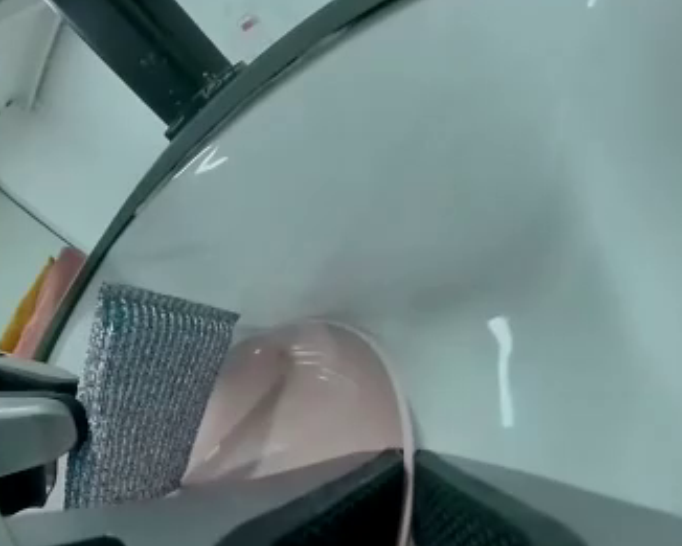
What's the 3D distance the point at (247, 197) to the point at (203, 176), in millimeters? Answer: about 30 mm
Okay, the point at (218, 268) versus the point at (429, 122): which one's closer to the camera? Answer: the point at (429, 122)
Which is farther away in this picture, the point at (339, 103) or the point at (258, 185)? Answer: the point at (258, 185)
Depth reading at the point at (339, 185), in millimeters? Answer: about 137 mm
